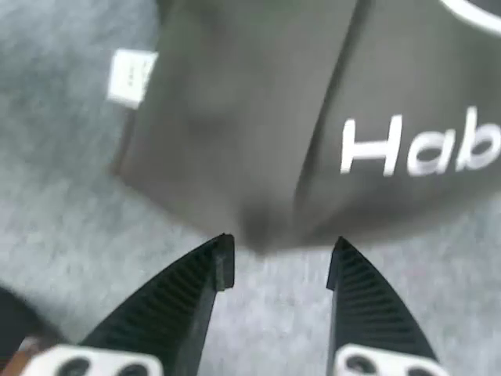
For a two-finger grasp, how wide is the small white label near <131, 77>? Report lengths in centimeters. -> 1.6 centimeters.
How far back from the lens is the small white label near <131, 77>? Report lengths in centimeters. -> 14.2 centimeters.
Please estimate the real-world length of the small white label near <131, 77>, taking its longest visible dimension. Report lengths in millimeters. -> 24 millimeters.
